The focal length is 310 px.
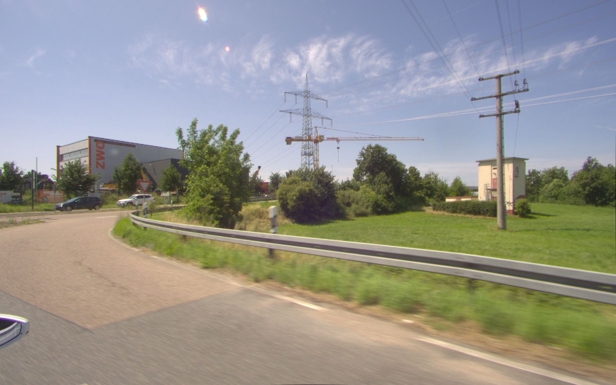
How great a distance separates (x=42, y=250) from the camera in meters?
9.38

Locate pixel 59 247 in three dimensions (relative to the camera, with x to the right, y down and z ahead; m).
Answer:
(-7.82, 1.50, 9.88)

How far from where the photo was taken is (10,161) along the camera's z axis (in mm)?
40997

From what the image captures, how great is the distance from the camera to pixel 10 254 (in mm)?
8751

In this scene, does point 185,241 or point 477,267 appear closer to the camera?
point 185,241

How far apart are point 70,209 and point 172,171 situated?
2769cm

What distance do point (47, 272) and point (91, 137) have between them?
75091 millimetres

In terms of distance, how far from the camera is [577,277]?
40.6 ft

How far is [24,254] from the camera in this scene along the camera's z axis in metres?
8.71

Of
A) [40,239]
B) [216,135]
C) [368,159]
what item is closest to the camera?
[40,239]

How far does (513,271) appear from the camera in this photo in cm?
1370

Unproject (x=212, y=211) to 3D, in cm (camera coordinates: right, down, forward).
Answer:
(-650, 85, 2131)

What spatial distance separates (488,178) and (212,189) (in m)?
58.3

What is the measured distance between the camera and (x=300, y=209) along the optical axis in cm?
4382

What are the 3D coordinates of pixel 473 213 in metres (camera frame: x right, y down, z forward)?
(31.81, 2.72, 60.57)

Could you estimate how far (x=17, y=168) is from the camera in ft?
137

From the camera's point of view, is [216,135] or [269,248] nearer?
[269,248]

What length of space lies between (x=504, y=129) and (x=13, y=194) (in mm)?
60017

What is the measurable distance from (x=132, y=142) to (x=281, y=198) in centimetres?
5138

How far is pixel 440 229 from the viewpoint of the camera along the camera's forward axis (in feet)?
119

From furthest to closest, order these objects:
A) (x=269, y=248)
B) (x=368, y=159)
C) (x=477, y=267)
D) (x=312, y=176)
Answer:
(x=368, y=159) > (x=312, y=176) > (x=477, y=267) > (x=269, y=248)

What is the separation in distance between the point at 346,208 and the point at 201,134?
117 feet

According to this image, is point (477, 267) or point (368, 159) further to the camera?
point (368, 159)
